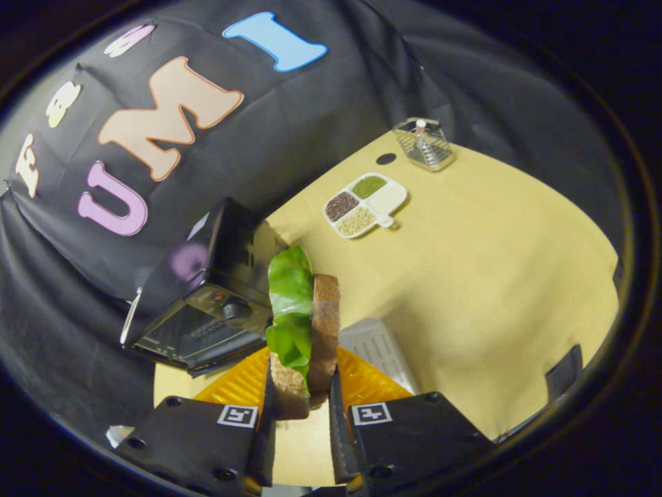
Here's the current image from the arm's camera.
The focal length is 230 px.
Q1. Say the depth of the surface at column 252, row 317. Use cm. Just the number.
A1. 25.1

Q2. Tell me if the surface at column 250, row 188 is nearer to the camera than 100cm. True or false?
A2. True

Q3. Need depth of the toaster oven at column 205, row 307 from the camera. Use cm. Just the number.
A3. 22.4

Q4. Is the divided dish at column 365, row 204 or is the surface at column 138, row 206 the farther one from the camera?
A4. surface at column 138, row 206

